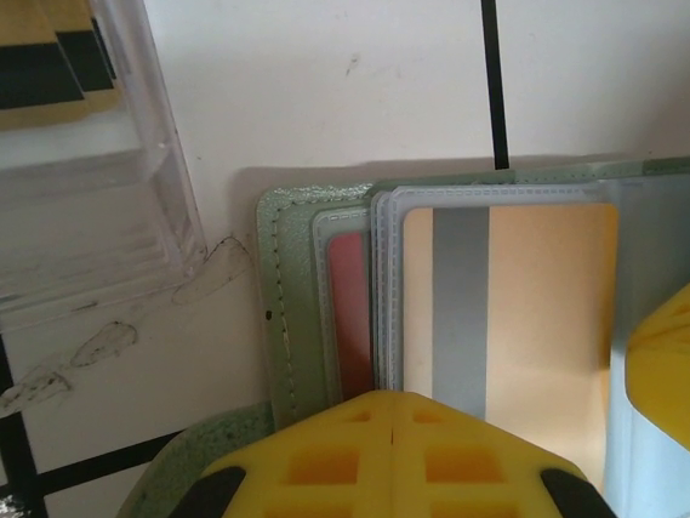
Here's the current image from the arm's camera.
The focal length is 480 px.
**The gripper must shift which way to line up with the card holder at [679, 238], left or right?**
right

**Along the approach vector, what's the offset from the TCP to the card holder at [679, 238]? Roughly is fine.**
4 centimeters

